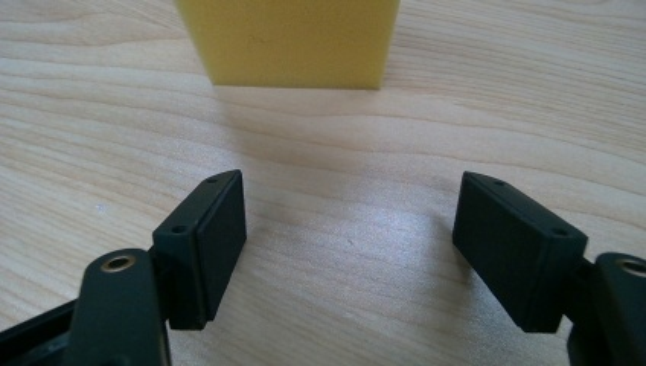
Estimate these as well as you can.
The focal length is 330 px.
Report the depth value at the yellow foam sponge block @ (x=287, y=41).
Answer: Estimated at 11.3 centimeters.
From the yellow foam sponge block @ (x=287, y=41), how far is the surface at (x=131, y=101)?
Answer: roughly 6.9 centimeters
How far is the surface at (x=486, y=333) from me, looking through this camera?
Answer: Somewhere near 9.2 centimeters.
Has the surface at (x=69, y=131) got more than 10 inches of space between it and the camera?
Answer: No.
